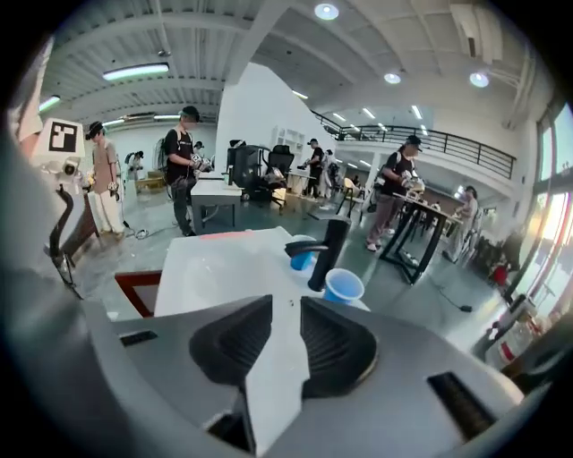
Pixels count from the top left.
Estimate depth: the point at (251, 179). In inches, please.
Roughly 94.3in.
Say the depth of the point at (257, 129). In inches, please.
The camera is 109.6in from the point at (257, 129).
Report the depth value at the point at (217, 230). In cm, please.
That's 109.8cm.
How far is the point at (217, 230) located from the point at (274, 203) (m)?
Roughly 1.759m in a straight line.
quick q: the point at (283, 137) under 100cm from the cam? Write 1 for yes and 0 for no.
0
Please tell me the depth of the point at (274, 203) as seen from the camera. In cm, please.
Somewhere near 273.9cm.
